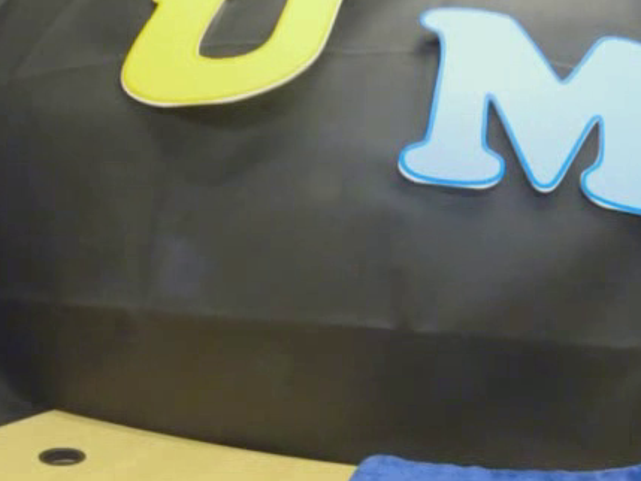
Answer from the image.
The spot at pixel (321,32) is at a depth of sixty-three centimetres.
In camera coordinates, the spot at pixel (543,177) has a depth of fifty-five centimetres.
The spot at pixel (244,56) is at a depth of sixty-three centimetres.
